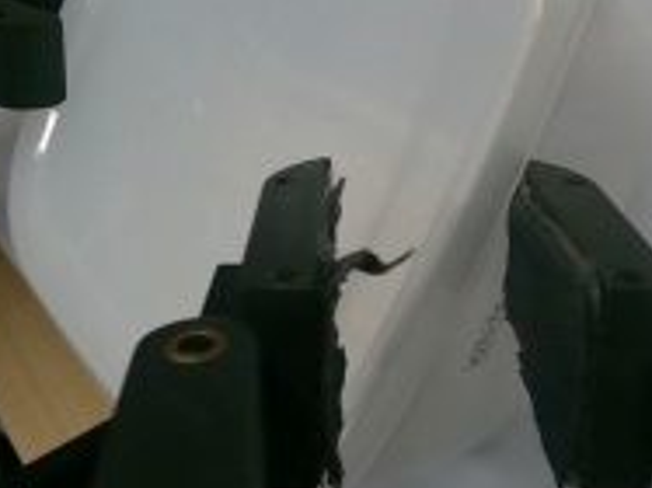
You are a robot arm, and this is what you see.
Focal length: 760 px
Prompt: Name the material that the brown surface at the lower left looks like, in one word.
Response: Wood

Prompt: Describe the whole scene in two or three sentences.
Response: A dark gripper with two worn, ragged-edged jaws is open in front of a whitish, translucent plastic container with rounded corners. A strip of torn black material sticks out from the left jaw. A bit of light brown, wood-like surface shows at the lower left.

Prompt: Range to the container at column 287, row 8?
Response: Approx. 14.0 cm.

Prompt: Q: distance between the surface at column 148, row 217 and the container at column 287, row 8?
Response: Approx. 5.1 cm.

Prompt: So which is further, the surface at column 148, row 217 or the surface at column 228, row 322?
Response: The surface at column 148, row 217.

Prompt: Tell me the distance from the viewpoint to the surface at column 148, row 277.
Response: Approx. 15.2 cm.

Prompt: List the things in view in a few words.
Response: Black gripper jaws, whitish plastic container, brown wood-like surface

